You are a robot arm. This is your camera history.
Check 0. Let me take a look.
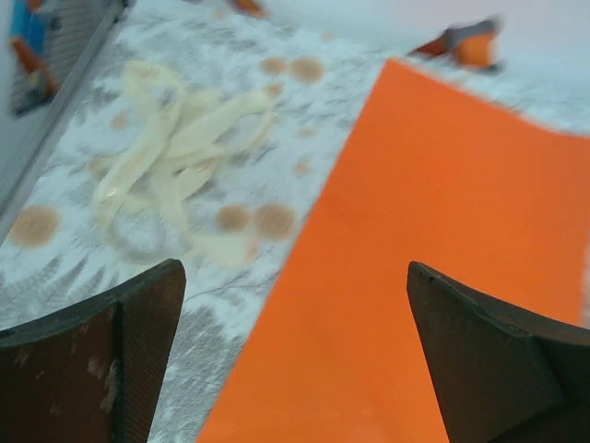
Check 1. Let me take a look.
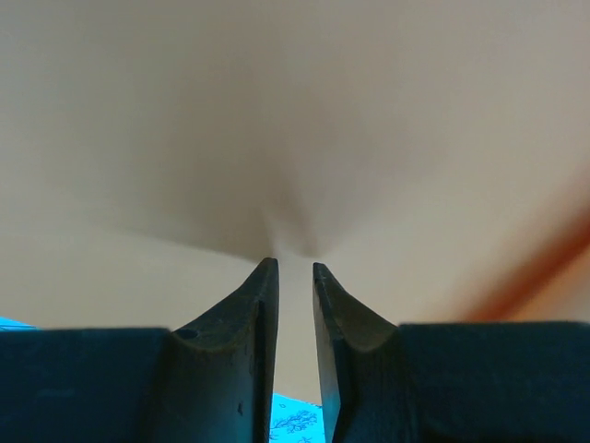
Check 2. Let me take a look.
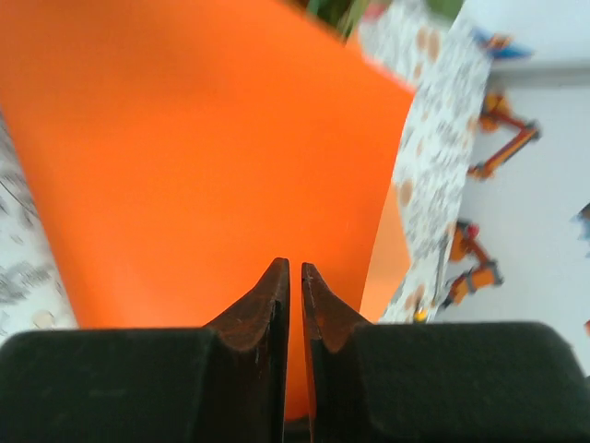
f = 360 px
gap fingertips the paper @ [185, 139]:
12 cm
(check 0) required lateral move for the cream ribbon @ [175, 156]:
Left
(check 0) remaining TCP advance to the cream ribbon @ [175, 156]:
20 cm
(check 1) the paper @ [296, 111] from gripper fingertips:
6 cm
